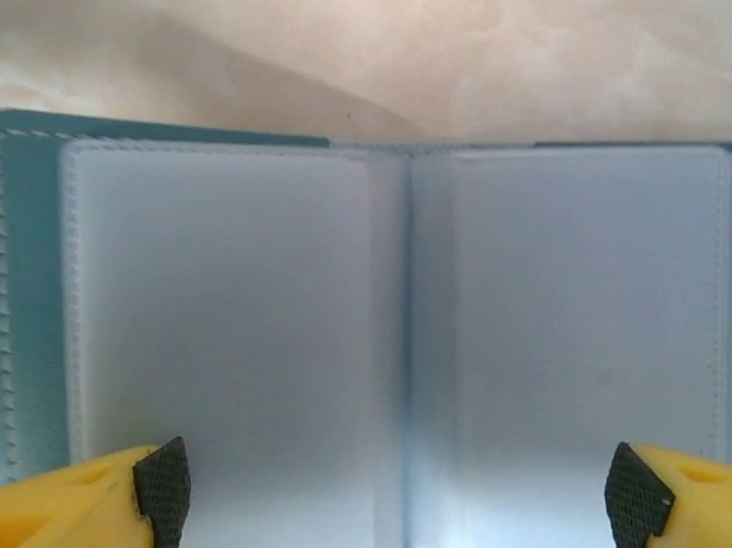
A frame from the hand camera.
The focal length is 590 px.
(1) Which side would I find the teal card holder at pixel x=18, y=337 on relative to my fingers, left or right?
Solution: left
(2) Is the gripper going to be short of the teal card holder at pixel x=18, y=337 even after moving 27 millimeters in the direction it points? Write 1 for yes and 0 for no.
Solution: 0
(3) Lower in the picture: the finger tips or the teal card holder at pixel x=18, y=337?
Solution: the finger tips
